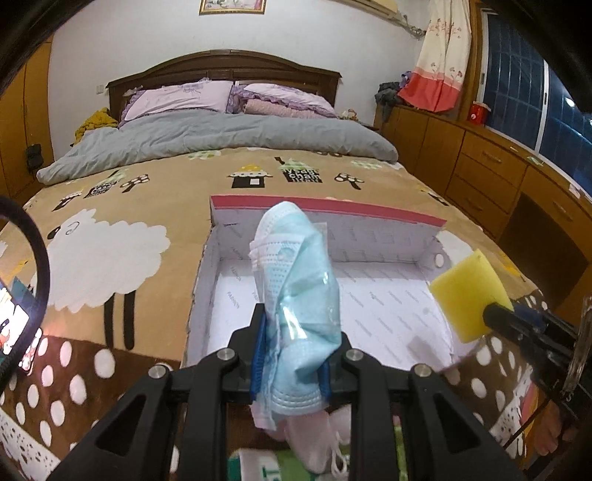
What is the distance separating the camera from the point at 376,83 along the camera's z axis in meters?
1.633

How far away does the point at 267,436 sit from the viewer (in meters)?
0.139

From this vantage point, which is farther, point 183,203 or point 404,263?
point 183,203

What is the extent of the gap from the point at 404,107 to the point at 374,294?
78.37 inches

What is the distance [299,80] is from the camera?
1556 mm

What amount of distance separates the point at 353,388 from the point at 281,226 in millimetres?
83

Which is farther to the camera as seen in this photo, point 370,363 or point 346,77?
point 346,77

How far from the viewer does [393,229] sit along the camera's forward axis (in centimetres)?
24.5

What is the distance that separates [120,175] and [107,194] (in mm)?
154

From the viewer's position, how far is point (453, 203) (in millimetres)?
1194

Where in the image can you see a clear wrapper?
(296,281)

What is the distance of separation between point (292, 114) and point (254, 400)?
144.5 centimetres

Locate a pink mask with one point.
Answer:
(318, 436)

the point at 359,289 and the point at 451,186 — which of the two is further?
the point at 451,186

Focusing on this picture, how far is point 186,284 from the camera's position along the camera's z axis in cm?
24.5

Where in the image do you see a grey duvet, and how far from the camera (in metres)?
(222,137), 0.726 metres

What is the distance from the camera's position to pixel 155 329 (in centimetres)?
19.3

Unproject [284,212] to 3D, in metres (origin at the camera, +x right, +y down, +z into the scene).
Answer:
(-0.001, -0.022, 0.124)

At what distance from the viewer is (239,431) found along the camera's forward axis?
14.0 centimetres

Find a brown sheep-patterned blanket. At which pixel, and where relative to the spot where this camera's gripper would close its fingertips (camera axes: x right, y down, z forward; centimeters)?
(111, 259), offset (-25.8, -2.6, 13.1)

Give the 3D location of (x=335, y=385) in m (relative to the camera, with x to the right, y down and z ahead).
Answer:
(0.017, 0.045, 0.067)
